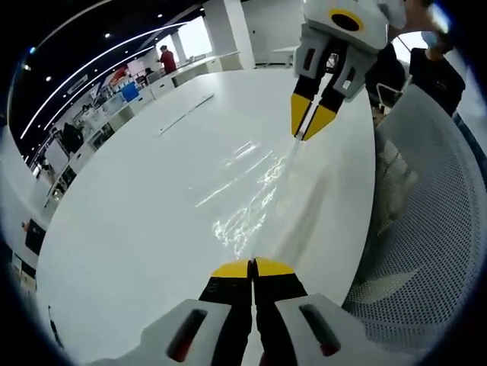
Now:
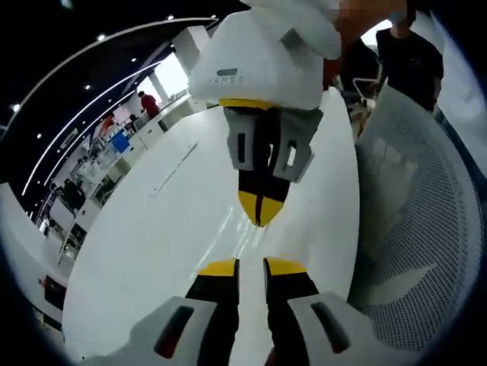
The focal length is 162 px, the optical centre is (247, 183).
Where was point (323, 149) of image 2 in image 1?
[343, 128]
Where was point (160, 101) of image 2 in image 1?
[177, 60]
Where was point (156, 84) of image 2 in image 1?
[177, 43]
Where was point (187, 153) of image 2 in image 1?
[199, 105]
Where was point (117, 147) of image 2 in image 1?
[126, 96]
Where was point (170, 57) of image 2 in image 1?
[197, 20]
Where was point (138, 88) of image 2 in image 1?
[158, 44]
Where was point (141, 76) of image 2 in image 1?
[163, 33]
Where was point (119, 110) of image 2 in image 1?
[133, 63]
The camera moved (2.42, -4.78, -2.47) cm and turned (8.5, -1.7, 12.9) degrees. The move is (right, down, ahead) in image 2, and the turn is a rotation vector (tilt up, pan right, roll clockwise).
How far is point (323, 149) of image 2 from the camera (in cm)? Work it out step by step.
In image 1: (343, 128)
Lens distortion: too large to triangulate
Estimated depth ≈ 34.9 cm
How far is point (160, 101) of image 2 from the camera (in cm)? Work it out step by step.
In image 1: (177, 60)
Lens distortion: too large to triangulate
Estimated depth ≈ 507.2 cm
